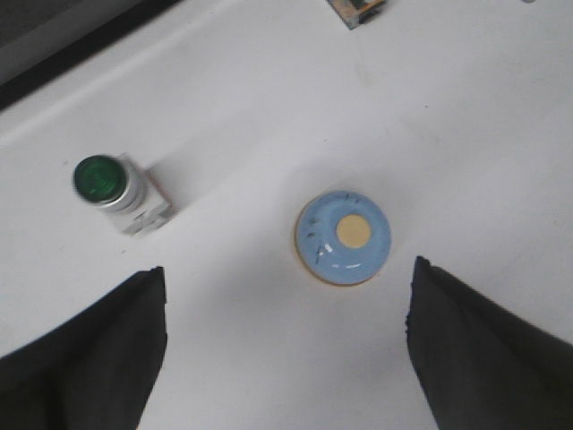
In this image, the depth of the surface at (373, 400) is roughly 27.1cm.
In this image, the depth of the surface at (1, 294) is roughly 27.1cm.
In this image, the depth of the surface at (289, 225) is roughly 29.2cm.
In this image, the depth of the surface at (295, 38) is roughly 32.2cm.
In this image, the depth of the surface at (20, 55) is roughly 26.9cm.
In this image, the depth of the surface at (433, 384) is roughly 9.9cm.
